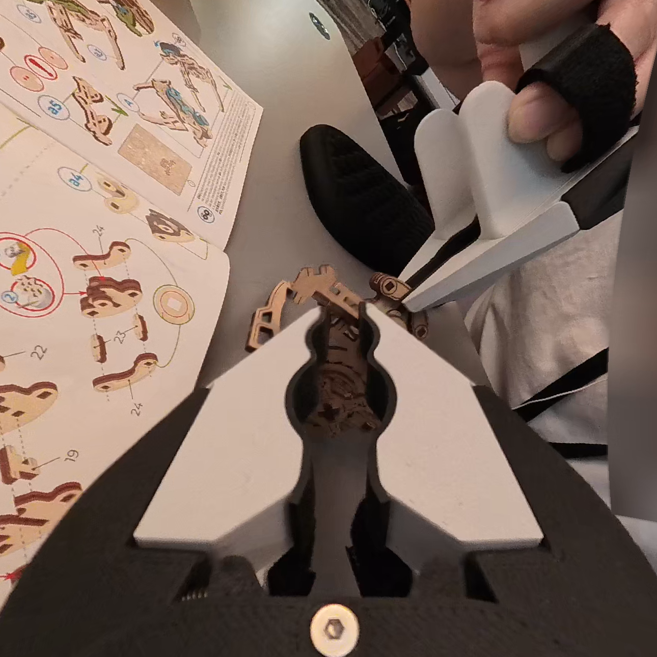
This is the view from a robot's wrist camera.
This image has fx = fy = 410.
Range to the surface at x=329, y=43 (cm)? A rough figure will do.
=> About 51 centimetres.
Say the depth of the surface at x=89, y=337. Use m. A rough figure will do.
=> About 0.13 metres.
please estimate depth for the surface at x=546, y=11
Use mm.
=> About 138 millimetres.
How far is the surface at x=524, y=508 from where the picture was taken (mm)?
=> About 66 millimetres.
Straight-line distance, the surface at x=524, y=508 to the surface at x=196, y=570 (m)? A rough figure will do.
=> About 0.05 metres.
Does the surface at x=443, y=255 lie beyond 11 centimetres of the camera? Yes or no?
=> Yes.
